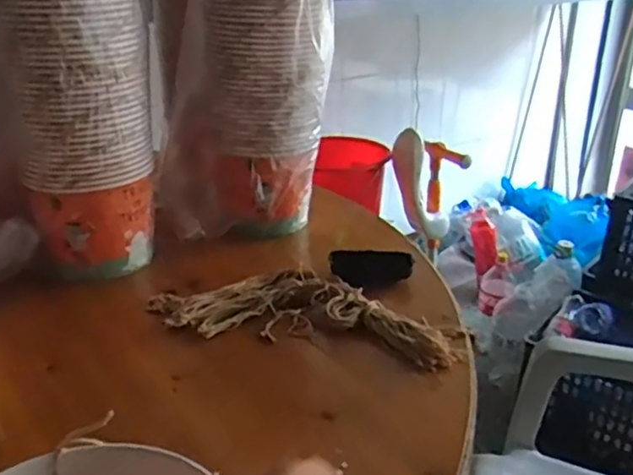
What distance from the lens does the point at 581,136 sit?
2.674 meters

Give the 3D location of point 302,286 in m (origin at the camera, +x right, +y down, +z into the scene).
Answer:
(-0.017, 0.059, 0.771)

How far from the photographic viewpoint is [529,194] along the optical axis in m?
2.809

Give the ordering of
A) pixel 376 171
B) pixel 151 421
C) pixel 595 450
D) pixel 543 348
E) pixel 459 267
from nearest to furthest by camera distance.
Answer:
pixel 151 421, pixel 543 348, pixel 595 450, pixel 376 171, pixel 459 267

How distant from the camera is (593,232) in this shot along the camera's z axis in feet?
7.429

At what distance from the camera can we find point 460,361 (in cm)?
67.8

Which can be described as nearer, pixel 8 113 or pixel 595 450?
pixel 8 113

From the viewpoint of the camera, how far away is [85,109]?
72.4 centimetres

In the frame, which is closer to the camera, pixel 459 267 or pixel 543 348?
pixel 543 348

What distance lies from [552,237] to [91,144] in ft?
6.584

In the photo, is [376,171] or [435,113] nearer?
[376,171]

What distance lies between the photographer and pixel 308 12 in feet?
2.713

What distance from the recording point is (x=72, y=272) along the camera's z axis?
0.837 meters

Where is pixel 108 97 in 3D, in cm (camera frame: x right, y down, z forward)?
(-23.9, -16.1, 73.8)

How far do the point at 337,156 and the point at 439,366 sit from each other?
1.228m

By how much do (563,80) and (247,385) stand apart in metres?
2.340

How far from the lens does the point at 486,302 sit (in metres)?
1.877

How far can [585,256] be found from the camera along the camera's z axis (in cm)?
219.2

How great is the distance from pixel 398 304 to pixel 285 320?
156 mm

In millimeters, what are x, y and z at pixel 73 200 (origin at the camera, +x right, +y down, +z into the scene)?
(-298, -45, 784)

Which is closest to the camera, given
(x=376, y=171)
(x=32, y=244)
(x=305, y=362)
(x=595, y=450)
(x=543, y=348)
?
(x=305, y=362)

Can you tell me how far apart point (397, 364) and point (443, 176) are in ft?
7.253

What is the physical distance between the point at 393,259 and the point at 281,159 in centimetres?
21.2
